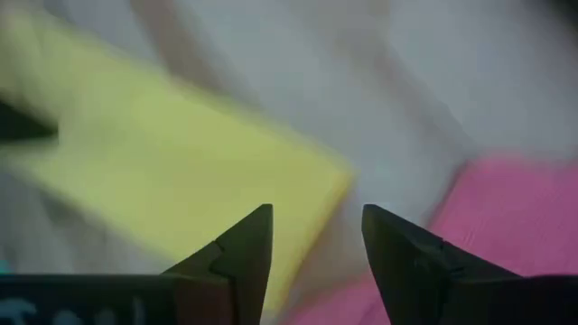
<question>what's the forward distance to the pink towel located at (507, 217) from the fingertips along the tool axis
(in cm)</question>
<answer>About 4.1cm.</answer>
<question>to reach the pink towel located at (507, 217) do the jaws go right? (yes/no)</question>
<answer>Yes.</answer>
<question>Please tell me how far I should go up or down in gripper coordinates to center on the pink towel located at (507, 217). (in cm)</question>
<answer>Down: 2.6cm.</answer>
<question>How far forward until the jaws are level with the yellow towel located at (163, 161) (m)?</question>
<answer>About 0.101m.</answer>
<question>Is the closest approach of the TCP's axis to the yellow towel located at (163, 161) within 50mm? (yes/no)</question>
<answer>No.</answer>
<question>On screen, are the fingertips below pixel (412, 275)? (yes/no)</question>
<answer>No.</answer>
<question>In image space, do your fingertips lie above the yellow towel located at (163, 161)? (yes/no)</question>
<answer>No.</answer>
